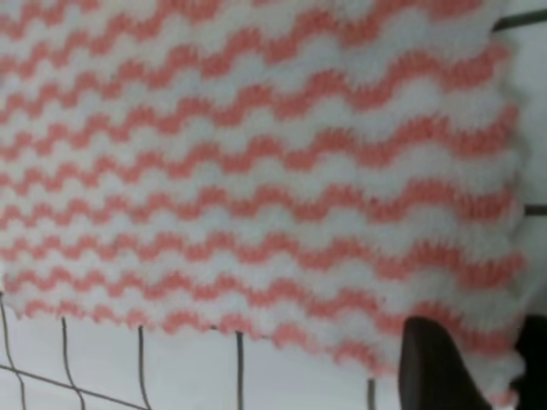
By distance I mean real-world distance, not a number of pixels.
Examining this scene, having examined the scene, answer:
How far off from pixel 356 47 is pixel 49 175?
14.1 centimetres

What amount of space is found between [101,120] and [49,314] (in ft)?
0.334

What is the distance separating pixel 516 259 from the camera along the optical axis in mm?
127

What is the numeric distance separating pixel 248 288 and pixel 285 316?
16 mm

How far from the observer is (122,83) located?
183mm

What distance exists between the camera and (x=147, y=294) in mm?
205

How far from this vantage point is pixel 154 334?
208 mm

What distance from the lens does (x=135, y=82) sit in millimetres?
180

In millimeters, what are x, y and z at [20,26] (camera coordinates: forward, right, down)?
(201, -93, -74)

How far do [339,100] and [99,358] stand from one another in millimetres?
161

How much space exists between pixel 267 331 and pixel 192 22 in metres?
0.103

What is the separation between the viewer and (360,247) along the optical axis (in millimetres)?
149

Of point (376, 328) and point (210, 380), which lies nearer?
point (376, 328)

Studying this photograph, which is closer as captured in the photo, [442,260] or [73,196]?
[442,260]

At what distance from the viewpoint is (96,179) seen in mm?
204

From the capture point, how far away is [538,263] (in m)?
0.125

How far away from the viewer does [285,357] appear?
17.6 cm

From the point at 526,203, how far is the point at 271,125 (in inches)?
2.85

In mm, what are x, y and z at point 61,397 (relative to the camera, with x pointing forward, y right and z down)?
(257, -99, 87)

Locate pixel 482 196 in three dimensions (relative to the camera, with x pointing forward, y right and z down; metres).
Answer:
(0.129, 0.054, -0.006)

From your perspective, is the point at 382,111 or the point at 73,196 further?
the point at 73,196
